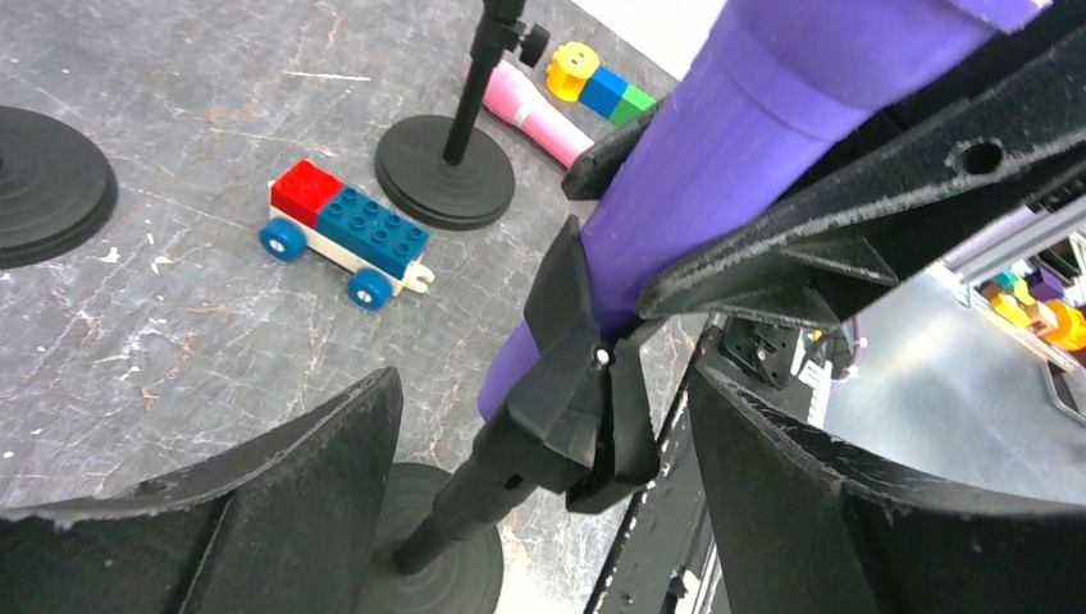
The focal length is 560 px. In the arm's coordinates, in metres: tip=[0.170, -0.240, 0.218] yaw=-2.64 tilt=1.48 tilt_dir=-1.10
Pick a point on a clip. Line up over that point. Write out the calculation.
Clip: at (576, 384)
Going straight down, the gripper lands at: (544, 377)
Error right in the picture ≈ 0.002 m
Error up in the picture ≈ -0.009 m
Picture right, in the arm's axes = (cos(yaw), sin(yaw)) = (cos(-2.64), sin(-2.64)) = (-0.877, -0.481)
Picture up, in the arm's axes = (-sin(yaw), cos(yaw)) = (0.481, -0.877)
Move = error right × picture right + error up × picture up = 0.002 × (-0.877, -0.481) + (-0.009) × (0.481, -0.877) = (-0.006, 0.007) m
Target = tip + move = (0.170, -0.240) + (-0.006, 0.007) = (0.164, -0.233) m
Distance to move = √((-0.006)² + 0.007²) = 0.009 m
Lined up already (within 0.02 m)? 0.009 < 0.02, so yes
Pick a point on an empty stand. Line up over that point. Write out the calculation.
Empty stand: at (442, 179)
Going straight down, the gripper lands at: (544, 377)
Error right in the picture ≈ -0.015 m
Error up in the picture ≈ 0.259 m
Picture right, in the arm's axes = (cos(yaw), sin(yaw)) = (cos(-2.64), sin(-2.64)) = (-0.877, -0.481)
Picture up, in the arm's axes = (-sin(yaw), cos(yaw)) = (0.481, -0.877)
Move = error right × picture right + error up × picture up = -0.015 × (-0.877, -0.481) + 0.259 × (0.481, -0.877) = (0.138, -0.220) m
Target = tip + move = (0.170, -0.240) + (0.138, -0.220) = (0.308, -0.460) m
Distance to move = √(0.138² + (-0.220)²) = 0.260 m
Lined up already (within 0.02 m)? 0.260 ≥ 0.02, so no
